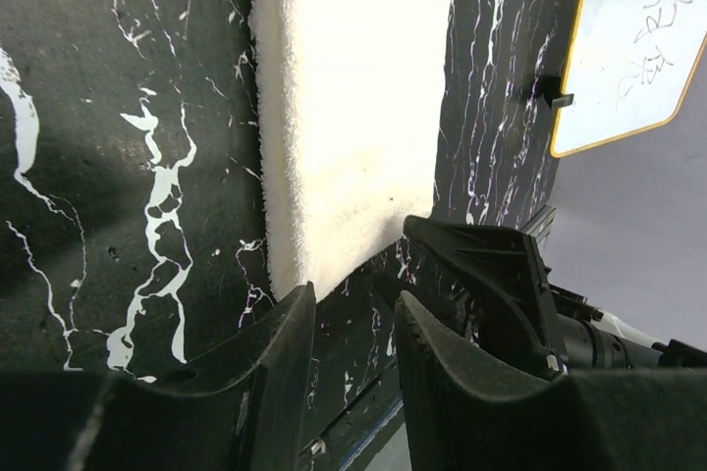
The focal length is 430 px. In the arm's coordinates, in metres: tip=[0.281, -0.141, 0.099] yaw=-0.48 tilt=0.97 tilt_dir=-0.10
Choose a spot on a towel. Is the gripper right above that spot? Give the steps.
Towel: at (349, 53)
Going straight down, the gripper lands at: (205, 223)
Gap right in the picture ≈ 0.079 m
Gap up in the picture ≈ 0.064 m
Picture right, in the arm's axes = (cos(yaw), sin(yaw)) = (cos(-0.48), sin(-0.48)) = (0.887, -0.462)
Picture up, in the arm's axes = (-sin(yaw), cos(yaw)) = (0.462, 0.887)
Move = gap right · picture right + gap up · picture up = 0.079 · (0.887, -0.462) + 0.064 · (0.462, 0.887) = (0.100, 0.020) m
New position = tip + move = (0.281, -0.141) + (0.100, 0.020) = (0.381, -0.121) m
Distance to move = √(0.100² + 0.020²) = 0.102 m
Lined up (within 0.02 m)? 0.102 ≥ 0.02, so no
